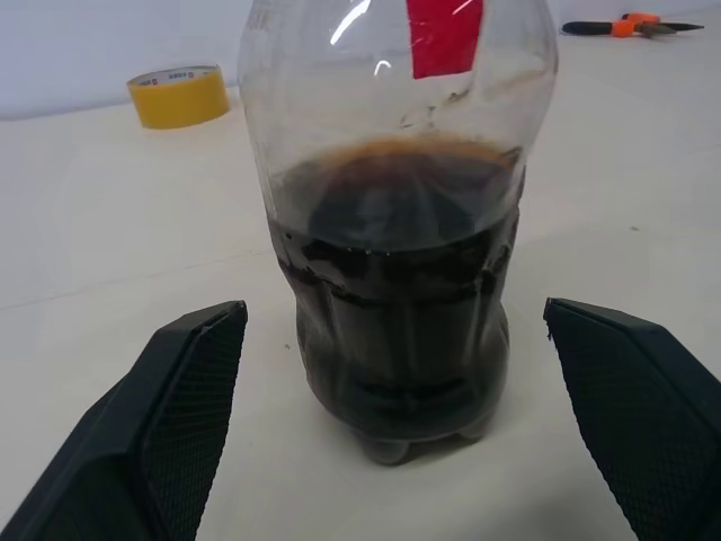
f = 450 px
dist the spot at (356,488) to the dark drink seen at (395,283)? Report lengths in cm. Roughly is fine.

7 cm

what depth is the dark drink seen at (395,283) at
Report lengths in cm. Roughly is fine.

9 cm

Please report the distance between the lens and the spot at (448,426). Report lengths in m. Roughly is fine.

0.12 m

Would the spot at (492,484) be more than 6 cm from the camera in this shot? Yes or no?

yes

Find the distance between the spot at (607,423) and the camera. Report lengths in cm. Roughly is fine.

8 cm

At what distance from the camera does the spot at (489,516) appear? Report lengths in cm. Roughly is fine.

11 cm

